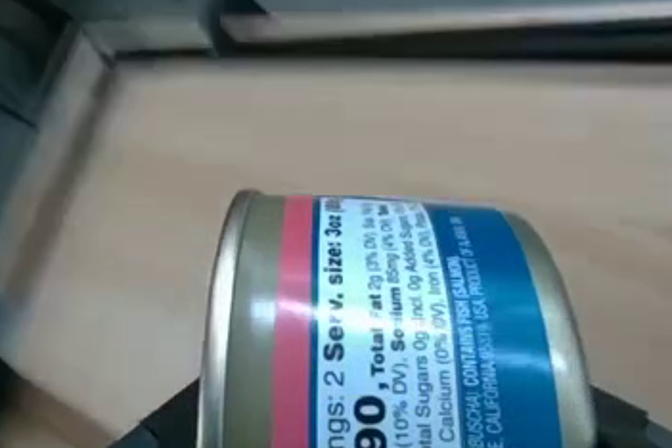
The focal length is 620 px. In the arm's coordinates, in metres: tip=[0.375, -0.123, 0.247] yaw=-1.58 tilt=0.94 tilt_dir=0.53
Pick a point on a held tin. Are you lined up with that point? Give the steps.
Held tin: pixel (399, 399)
Where the gripper would land if lowered vertically: (382, 372)
Offset right in the image ≈ 0.021 m
Offset up in the image ≈ -0.013 m
Image right, in the arm's axes = (cos(yaw), sin(yaw)) = (cos(-1.58), sin(-1.58)) = (-0.009, -1.000)
Image up, in the arm's axes = (-sin(yaw), cos(yaw)) = (1.000, -0.009)
Move = offset right × image right + offset up × image up = 0.021 × (-0.009, -1.000) + (-0.013) × (1.000, -0.009) = (-0.013, -0.021) m
Goal = tip + move = (0.375, -0.123) + (-0.013, -0.021) = (0.362, -0.144) m
Distance to move = √((-0.013)² + (-0.021)²) = 0.025 m
Lined up (within 0.02 m)? 0.025 ≥ 0.02, so no
